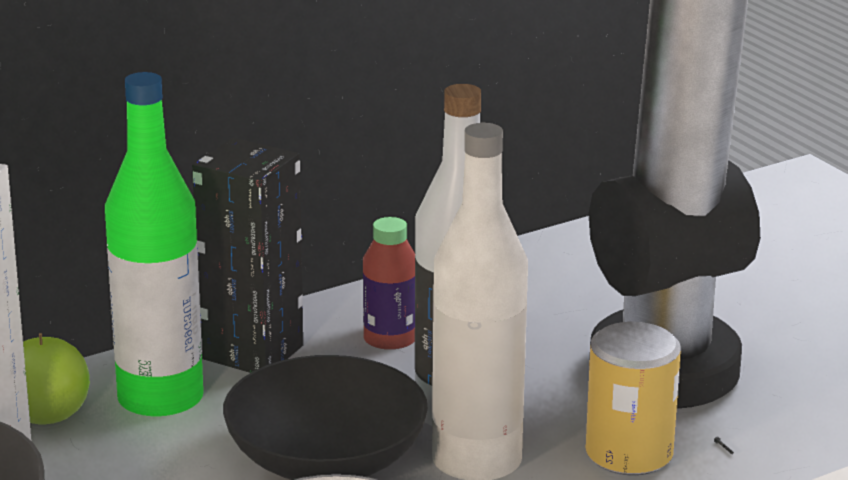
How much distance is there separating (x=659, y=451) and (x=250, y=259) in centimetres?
39.4

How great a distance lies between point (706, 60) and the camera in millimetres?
1800

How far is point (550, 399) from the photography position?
1947mm

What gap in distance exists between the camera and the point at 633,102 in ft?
8.51

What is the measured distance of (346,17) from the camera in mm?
2328

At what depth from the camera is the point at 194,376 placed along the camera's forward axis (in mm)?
1922

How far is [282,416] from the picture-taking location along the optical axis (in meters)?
1.90

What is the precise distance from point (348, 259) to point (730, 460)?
708 millimetres

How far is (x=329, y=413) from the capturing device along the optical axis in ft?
6.25

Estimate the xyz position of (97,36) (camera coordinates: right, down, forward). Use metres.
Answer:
(-0.322, -0.201, 2.178)

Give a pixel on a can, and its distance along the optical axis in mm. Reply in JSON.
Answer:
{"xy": [632, 398], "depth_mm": 1801}

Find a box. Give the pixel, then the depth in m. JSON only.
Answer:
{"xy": [249, 254], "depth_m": 1.928}

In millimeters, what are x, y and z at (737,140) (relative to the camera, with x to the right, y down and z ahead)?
(582, -185, 4097)

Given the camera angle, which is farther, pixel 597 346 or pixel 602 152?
pixel 602 152

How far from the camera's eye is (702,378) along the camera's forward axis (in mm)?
1922

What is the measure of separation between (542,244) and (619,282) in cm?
30.5

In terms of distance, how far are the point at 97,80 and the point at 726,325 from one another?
0.67 metres

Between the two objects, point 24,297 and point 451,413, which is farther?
point 24,297

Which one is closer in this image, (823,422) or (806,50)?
(823,422)
